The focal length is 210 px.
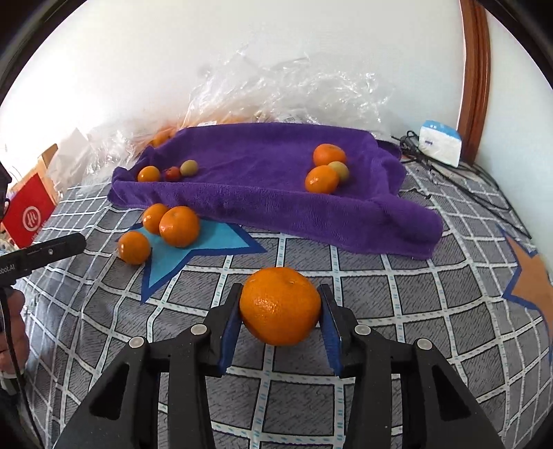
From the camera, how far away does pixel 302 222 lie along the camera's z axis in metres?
0.173

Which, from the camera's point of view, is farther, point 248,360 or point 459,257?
point 459,257

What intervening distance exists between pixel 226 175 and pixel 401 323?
0.245m

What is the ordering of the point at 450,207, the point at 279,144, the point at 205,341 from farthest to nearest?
the point at 279,144 > the point at 450,207 > the point at 205,341

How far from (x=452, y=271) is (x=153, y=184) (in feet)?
0.999

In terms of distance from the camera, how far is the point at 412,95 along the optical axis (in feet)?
1.153

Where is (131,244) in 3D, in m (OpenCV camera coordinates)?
(-0.132, 0.008, 0.155)

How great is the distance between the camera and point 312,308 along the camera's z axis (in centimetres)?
9.3

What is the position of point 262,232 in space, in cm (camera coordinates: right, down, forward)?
(-1.6, -0.3, 18.8)

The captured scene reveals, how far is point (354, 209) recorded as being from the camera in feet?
0.504

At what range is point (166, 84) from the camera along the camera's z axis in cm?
38.4

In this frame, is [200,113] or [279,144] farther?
[200,113]

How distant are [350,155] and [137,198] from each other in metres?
0.293

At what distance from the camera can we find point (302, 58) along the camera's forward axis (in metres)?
0.335

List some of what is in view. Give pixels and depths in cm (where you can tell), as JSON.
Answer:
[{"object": "red box", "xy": [29, 214]}, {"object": "large orange", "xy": [280, 306], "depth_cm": 8.9}, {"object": "purple towel", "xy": [263, 193], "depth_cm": 17.2}]

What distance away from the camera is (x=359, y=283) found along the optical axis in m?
0.144

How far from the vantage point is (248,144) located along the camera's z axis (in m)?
0.330

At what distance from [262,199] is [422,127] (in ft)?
1.138
